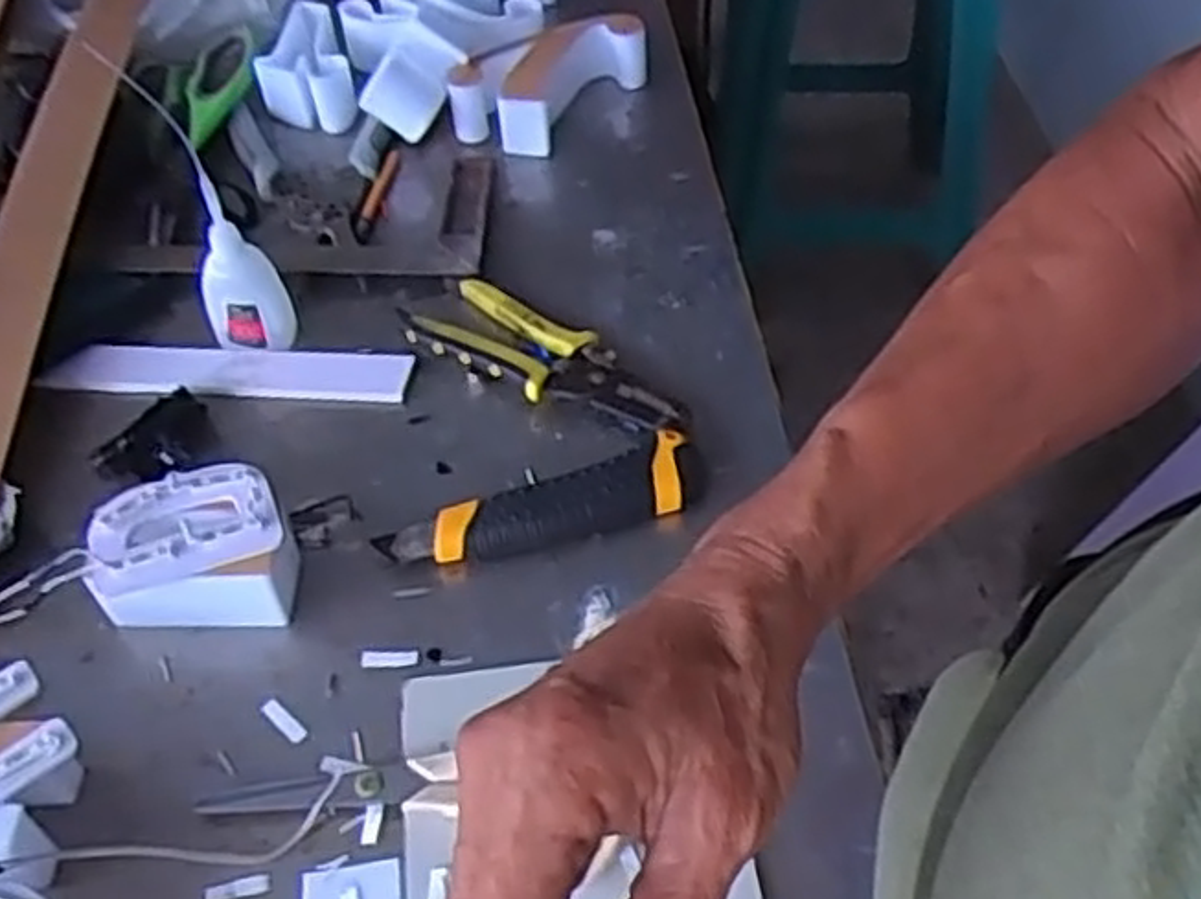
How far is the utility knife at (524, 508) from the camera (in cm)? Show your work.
Edges: (395, 562), (696, 454)
Real size parallel to the image plane ≈ 15.7 cm
Size in pixels = √((696 - 395)² + (562 - 454)²) = 320 px
Focal length ≈ 1220 px
Depth = focal length · real size / size in pixels = 1220 · 15.7 / 320 = 59.9 cm
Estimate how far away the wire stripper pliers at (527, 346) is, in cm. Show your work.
Edges: (405, 309), (662, 427)
Real size parallel to the image plane ≈ 15.3 cm
Size in pixels = √((662 - 405)² + (427 - 309)²) = 283 px
Depth = focal length · real size / size in pixels = 1220 · 15.3 / 283 = 66.0 cm
